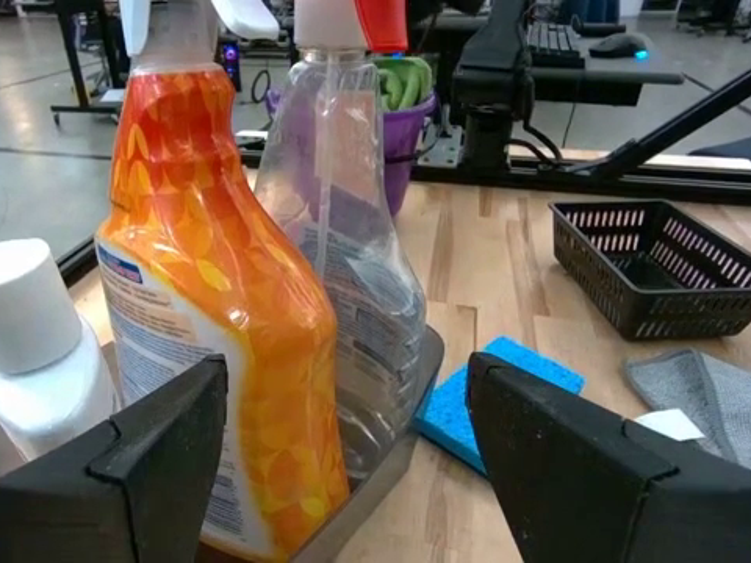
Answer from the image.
(1) Raising the minimum range of a depth filter until one of the pink-trigger spray bottle seen at (321,186) or the white bottle seen at (50,393) is dropped, which goes first?
[a] the pink-trigger spray bottle
[b] the white bottle
Solution: [b] the white bottle
(2) Suppose the orange-and-white spray bottle seen at (213,290) gets carried past the white bottle seen at (50,393) to its far side. Would it go right or left across the image?
[a] left
[b] right
Solution: [a] left
(3) If someone named the wrong side of the white bottle seen at (50,393) for the pink-trigger spray bottle seen at (321,186) from the camera's view, which side would a correction say: left or right?
[a] right
[b] left
Solution: [a] right
(4) If the camera faces along -z, as in OpenGL, which would have the smaller z coordinate, the pink-trigger spray bottle seen at (321,186) or the white bottle seen at (50,393)?
[a] the white bottle
[b] the pink-trigger spray bottle
Solution: [b] the pink-trigger spray bottle
